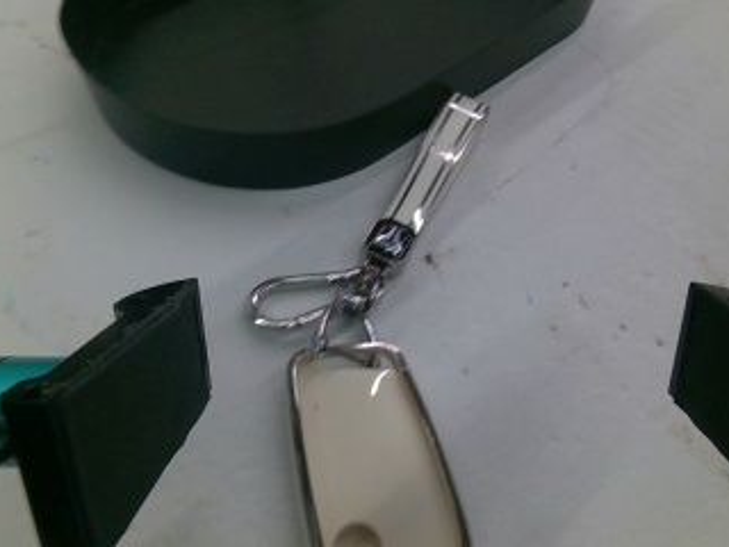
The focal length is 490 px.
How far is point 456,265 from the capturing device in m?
0.184

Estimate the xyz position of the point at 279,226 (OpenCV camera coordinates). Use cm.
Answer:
(-3.2, -1.8, 18.7)

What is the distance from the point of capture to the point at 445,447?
150 mm

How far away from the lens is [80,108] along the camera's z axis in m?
0.210

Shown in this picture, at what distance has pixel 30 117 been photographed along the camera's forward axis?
0.672 feet

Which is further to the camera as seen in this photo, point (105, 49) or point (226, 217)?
point (105, 49)

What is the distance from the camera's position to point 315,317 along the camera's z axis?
0.168 meters

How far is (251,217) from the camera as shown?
0.618 feet

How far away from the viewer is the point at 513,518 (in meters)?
0.141

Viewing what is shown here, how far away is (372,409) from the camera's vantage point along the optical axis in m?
0.145

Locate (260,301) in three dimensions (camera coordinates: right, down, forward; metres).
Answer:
(-0.035, 0.010, 0.170)

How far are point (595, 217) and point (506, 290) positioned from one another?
5.8cm

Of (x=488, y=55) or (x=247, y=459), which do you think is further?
(x=488, y=55)

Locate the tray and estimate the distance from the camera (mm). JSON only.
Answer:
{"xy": [249, 137], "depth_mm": 169}

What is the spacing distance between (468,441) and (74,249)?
0.484 feet

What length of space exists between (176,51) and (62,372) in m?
0.208

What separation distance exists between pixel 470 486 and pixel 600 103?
201 millimetres

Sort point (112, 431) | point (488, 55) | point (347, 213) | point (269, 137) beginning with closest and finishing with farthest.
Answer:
point (112, 431), point (269, 137), point (347, 213), point (488, 55)
